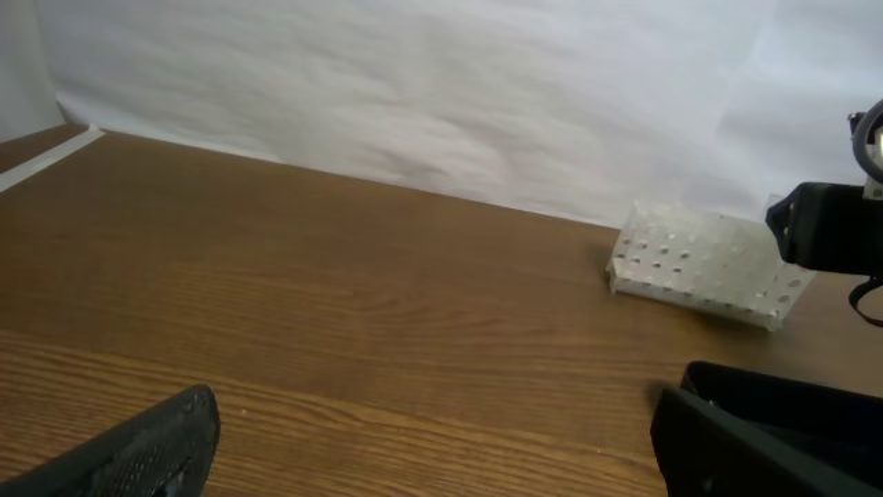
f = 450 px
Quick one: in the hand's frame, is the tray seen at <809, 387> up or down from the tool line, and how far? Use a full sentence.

For the arm to point straight at the tray seen at <809, 387>, its up/down shift in the gripper's own frame is 16.8 cm down.

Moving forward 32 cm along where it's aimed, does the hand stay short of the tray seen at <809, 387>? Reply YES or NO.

NO

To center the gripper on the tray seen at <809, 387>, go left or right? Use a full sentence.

To line up with the tray seen at <809, 387>, the gripper must shift right.

